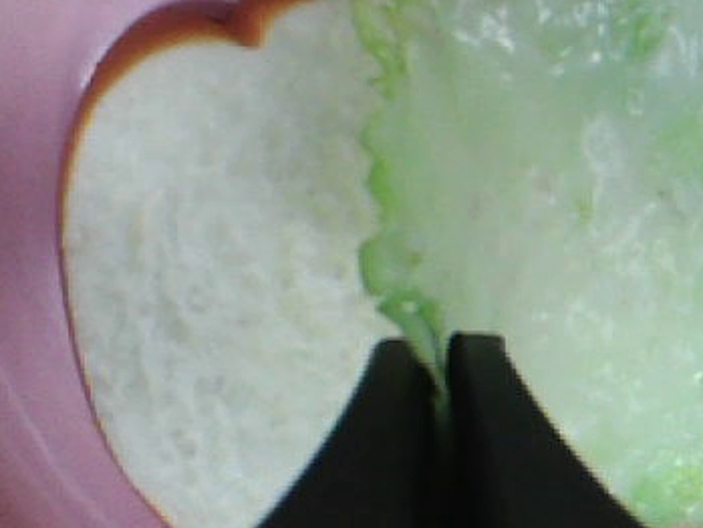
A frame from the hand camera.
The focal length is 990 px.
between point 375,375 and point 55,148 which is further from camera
Point 55,148
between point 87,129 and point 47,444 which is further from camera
Point 47,444
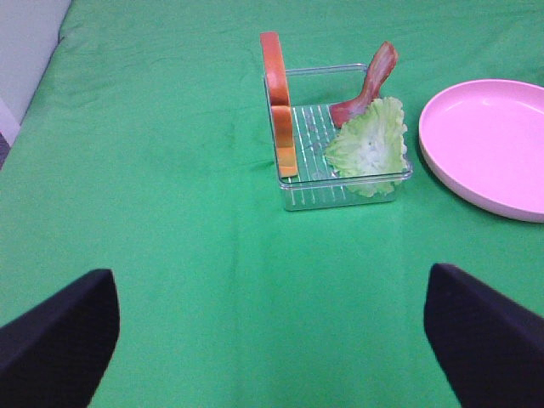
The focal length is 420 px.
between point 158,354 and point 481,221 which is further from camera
Point 481,221
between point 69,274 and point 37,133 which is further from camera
Point 37,133
